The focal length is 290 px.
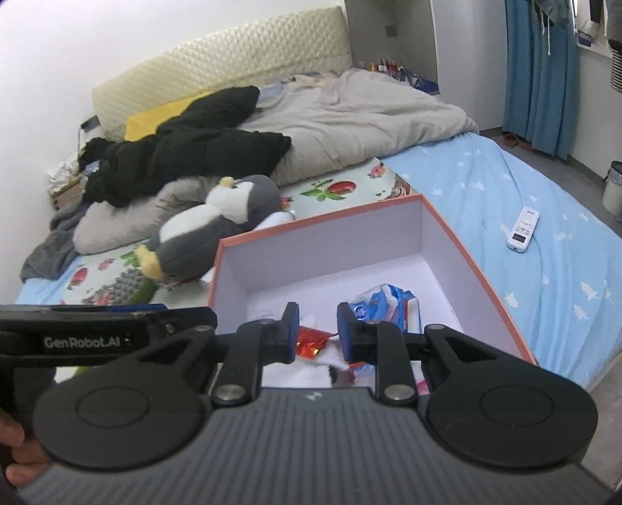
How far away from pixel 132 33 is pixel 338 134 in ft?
5.929

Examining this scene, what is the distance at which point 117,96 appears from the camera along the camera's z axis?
1.445 meters

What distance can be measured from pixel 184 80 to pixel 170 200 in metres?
1.396

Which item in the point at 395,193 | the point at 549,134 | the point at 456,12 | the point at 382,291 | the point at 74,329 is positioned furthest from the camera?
the point at 549,134

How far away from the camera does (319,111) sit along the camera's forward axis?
2.881 ft

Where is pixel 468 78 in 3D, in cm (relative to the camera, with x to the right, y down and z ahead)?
(105.7, -112.5, 155.9)

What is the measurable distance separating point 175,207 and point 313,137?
1.305 ft

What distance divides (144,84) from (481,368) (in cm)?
212.6

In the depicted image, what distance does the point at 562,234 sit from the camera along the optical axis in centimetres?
41.3

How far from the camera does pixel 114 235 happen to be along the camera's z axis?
2.198 ft

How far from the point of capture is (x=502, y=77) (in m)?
1.592

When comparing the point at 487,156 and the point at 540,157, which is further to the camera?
the point at 540,157

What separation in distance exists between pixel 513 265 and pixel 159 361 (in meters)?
0.498

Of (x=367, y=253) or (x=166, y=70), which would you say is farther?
(x=166, y=70)

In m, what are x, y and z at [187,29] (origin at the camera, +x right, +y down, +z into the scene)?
(-0.850, -1.411, 1.393)

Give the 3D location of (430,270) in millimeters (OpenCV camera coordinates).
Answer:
(182, 46, 430)

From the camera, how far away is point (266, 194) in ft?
1.838

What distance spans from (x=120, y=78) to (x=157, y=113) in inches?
17.13

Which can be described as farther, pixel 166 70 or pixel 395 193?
pixel 166 70

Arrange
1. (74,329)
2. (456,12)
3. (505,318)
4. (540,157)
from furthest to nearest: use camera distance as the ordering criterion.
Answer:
(540,157) → (456,12) → (505,318) → (74,329)

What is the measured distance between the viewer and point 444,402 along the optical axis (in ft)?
0.178

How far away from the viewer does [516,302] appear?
348 millimetres

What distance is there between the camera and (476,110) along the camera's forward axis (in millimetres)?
1743
